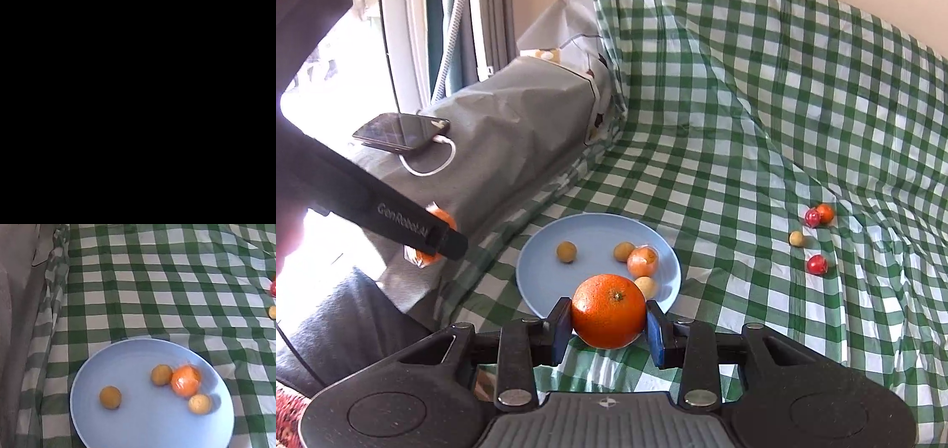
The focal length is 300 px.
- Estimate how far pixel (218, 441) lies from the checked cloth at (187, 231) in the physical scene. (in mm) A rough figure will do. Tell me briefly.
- The distance is about 449 millimeters.
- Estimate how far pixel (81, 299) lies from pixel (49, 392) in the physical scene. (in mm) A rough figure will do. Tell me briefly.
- The distance is about 189 millimeters.
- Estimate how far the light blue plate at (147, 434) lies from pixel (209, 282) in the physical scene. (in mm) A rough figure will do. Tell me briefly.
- The distance is about 344 millimeters.
